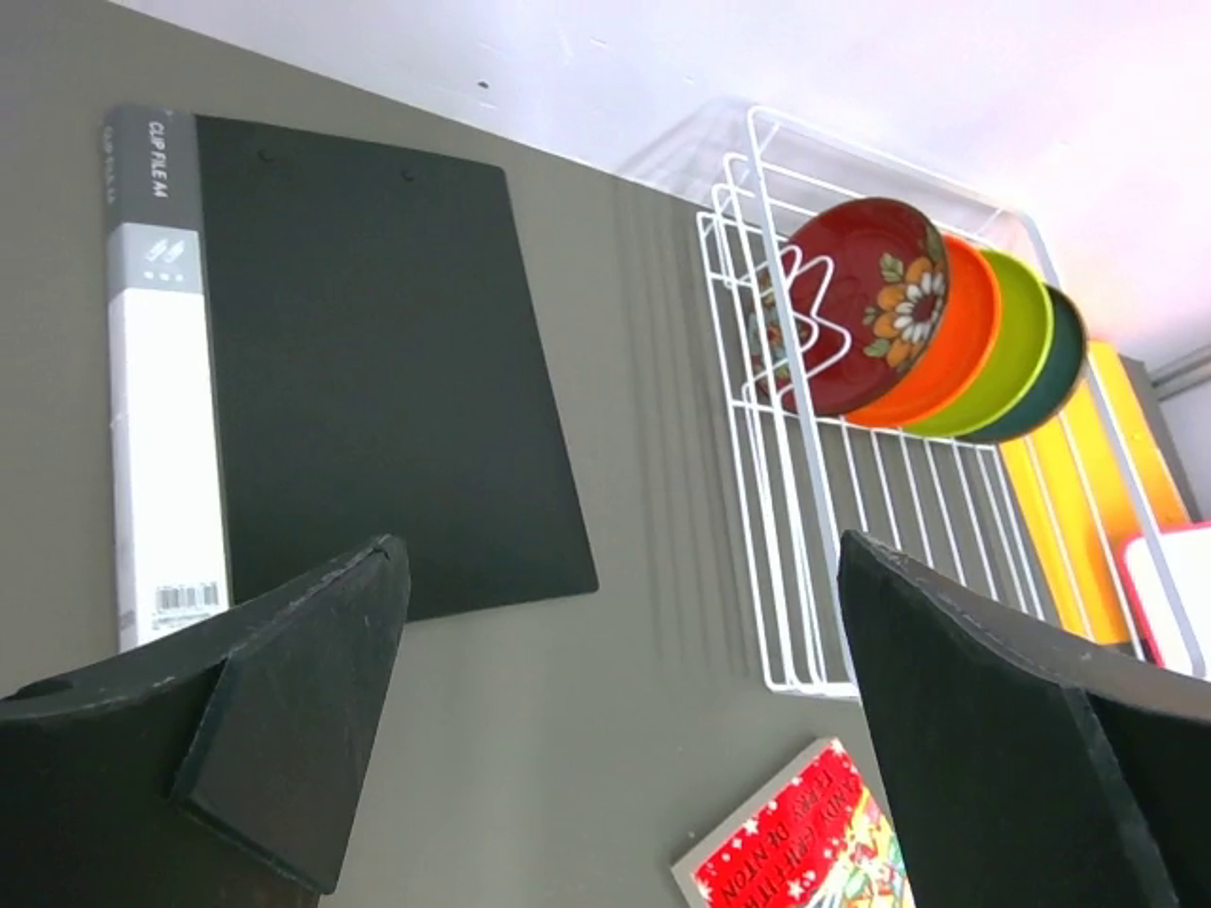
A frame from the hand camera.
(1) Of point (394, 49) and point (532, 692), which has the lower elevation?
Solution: point (532, 692)
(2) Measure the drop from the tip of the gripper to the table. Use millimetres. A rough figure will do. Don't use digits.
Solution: two hundred sixty-four millimetres
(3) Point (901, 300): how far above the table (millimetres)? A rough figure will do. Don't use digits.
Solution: one hundred twenty-two millimetres
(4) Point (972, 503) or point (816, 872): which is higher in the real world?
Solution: point (816, 872)
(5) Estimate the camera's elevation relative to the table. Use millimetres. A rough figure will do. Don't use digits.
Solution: three hundred ninety-three millimetres
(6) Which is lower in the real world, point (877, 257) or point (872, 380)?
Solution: point (872, 380)
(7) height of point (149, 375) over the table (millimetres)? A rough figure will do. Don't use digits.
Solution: fifteen millimetres
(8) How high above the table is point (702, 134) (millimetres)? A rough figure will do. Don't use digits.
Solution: sixty millimetres
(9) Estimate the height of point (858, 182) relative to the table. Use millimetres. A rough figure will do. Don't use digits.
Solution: seventy-two millimetres
